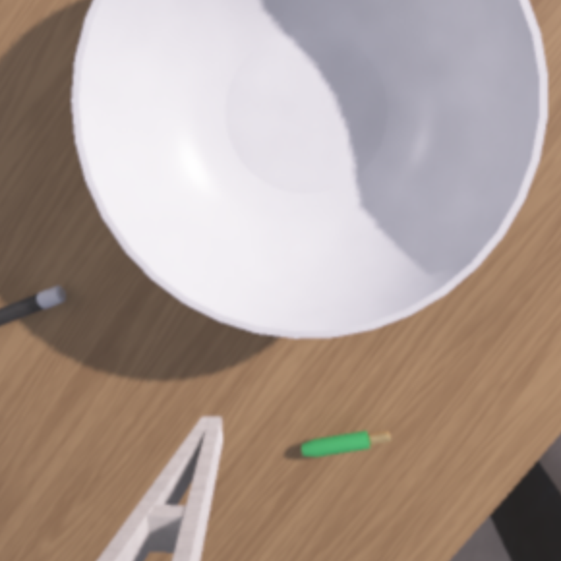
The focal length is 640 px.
[request] Based on this wrist cam shot, is the bowl at pixel (310, 97) left of where the TCP is now? Return a boolean.
[reply] true
[request] What's the left-right separation from the fingertips to the plug at pixel (343, 443)?
[reply] The left/right gap between the gripper fingers and the plug at pixel (343, 443) measures 0.006 m left.
[request] Left of the end effector or right of it, where's the point at (525, 244)?
[reply] For alignment with the point at (525, 244), the direction of travel is right.
[request] The point at (411, 511): nearer than 0.4 m to the end effector's fingertips? Return a boolean.
[reply] true
[request] how far in front of the tool tip is the plug at pixel (343, 443), along the approach
[reply] To be level with the plug at pixel (343, 443), the gripper must still advance 0.190 m.
